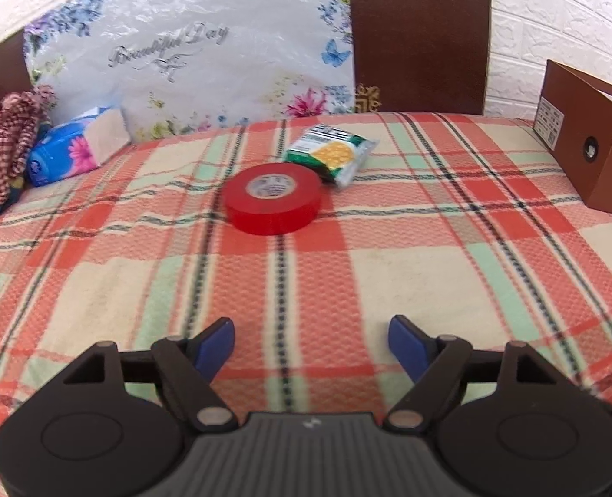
[request] Tell me the distance between the camera and pixel (516, 270).
[reply] 17.9 cm
[request] What's the distance from my viewpoint to pixel (497, 4)?
[reply] 31.9 cm
[request] Need depth of pixel (203, 187) from the camera.
[reply] 26.7 cm
